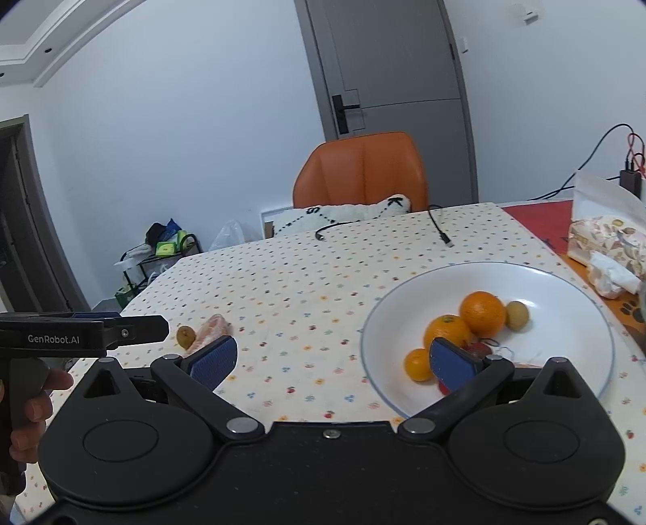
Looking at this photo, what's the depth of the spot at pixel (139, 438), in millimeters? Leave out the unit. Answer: 44
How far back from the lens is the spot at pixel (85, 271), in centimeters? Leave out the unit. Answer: 213.6
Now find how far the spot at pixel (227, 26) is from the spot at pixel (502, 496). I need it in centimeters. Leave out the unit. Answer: 211.6
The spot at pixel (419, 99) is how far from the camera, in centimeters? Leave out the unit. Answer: 151.9
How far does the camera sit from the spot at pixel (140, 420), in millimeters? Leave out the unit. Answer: 50
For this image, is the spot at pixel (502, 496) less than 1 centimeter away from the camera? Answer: Nope
